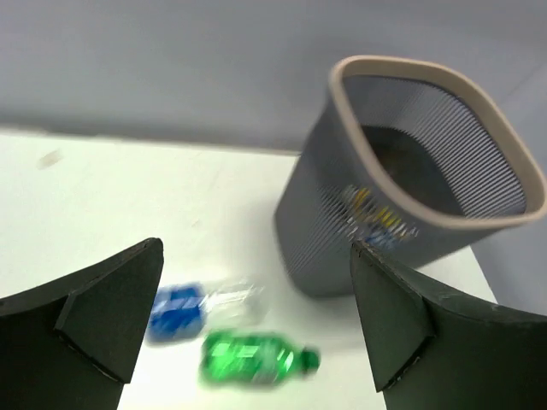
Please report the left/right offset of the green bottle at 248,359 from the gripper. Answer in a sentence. The sideways correction needed to align the end effector with the green bottle at 248,359 is 0.019 m left.
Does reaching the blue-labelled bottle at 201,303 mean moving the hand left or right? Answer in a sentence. With the gripper as reference, the blue-labelled bottle at 201,303 sits to the left.
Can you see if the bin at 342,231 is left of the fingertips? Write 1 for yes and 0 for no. 0
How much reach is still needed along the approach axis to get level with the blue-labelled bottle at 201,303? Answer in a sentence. Looking down the gripper's axis, the fingertips are behind the blue-labelled bottle at 201,303 by 0.099 m.
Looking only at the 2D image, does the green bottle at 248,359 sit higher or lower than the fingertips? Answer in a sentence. In the 2D image, the green bottle at 248,359 appears lower than the fingertips.
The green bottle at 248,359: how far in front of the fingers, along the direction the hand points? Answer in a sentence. The along-axis distance from the fingertips to the green bottle at 248,359 works out to 0.039 m.
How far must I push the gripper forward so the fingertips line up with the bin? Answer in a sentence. Along the tool axis, the bin sits beyond the tool tip by 0.144 m.
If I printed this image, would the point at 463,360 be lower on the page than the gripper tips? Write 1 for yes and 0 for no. 1.
